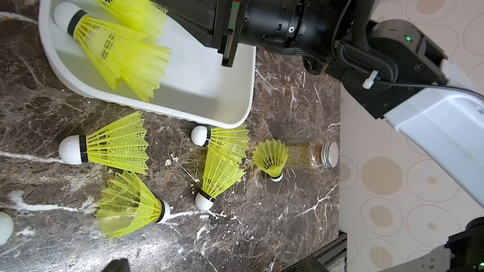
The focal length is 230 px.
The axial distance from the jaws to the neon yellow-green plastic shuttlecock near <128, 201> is 0.15 m.
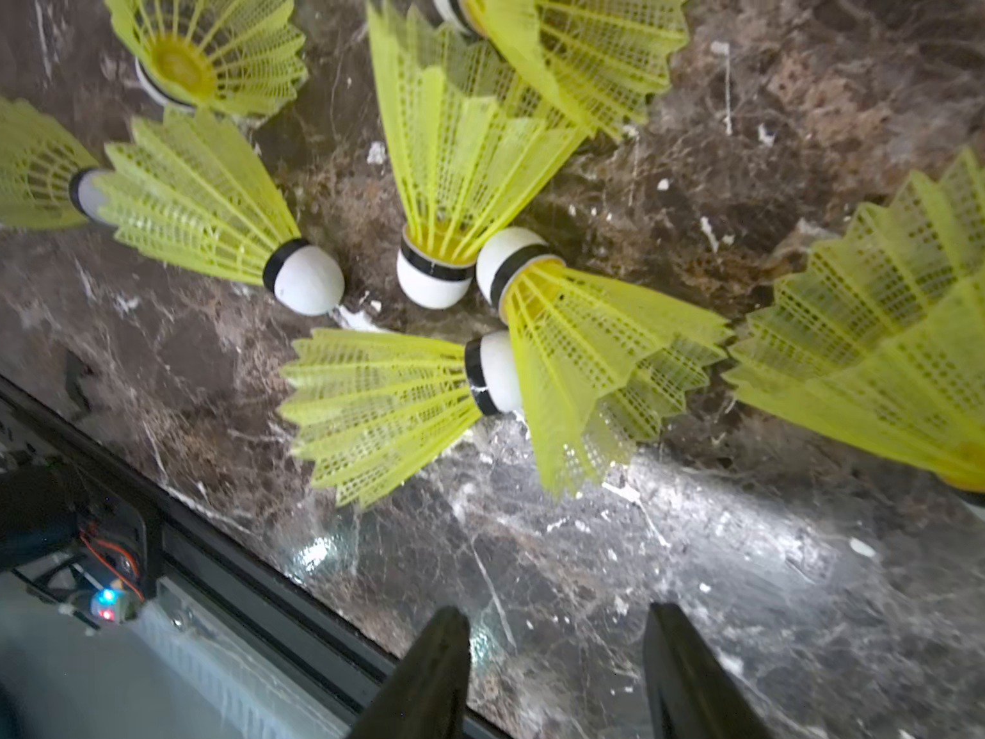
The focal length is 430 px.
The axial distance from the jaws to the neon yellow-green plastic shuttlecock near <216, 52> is 0.17 m.
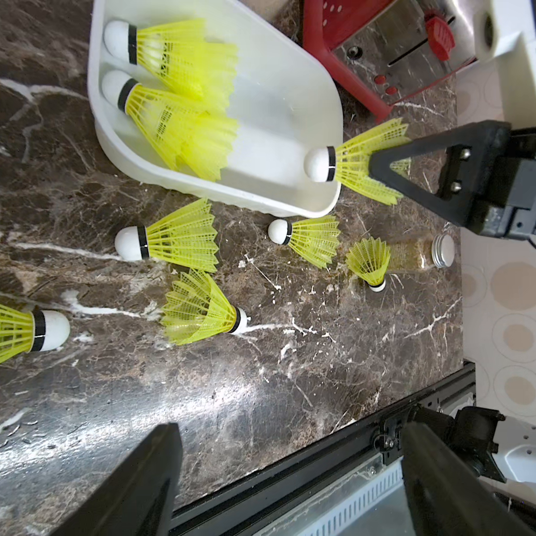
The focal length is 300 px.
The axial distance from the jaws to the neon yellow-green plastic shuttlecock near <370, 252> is 0.34 m.
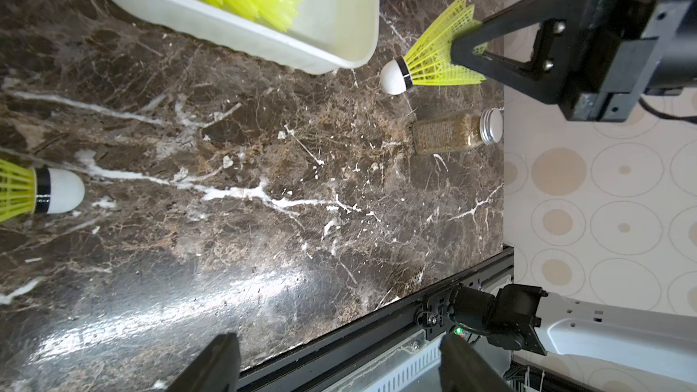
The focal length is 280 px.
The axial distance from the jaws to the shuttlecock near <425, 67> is 0.18 m.
